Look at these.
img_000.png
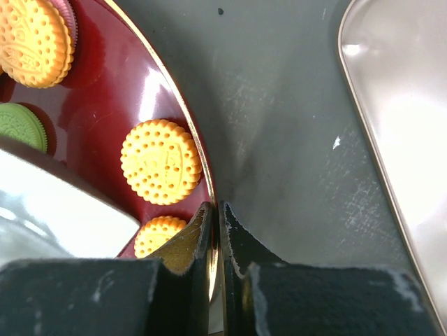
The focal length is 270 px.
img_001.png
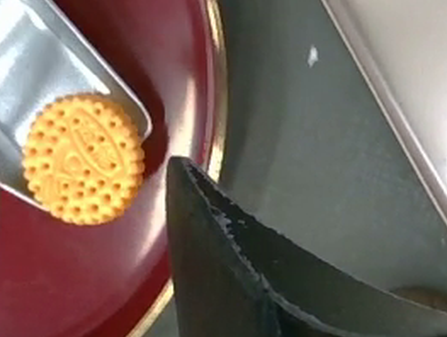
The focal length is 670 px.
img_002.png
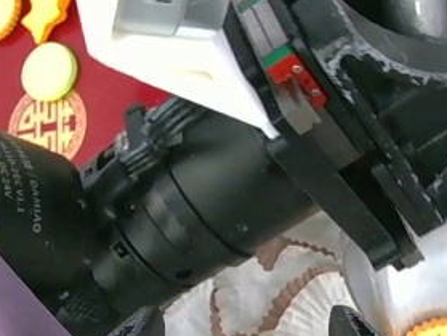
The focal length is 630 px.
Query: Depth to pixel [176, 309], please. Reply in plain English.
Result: It's roughly 39.3 centimeters from the lens.
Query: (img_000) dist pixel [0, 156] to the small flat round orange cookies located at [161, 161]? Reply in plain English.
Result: About 7.9 centimeters, straight-line.
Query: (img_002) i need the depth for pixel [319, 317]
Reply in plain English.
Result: Estimated at 36.0 centimeters.
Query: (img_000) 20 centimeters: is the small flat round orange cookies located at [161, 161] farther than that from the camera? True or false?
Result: False.
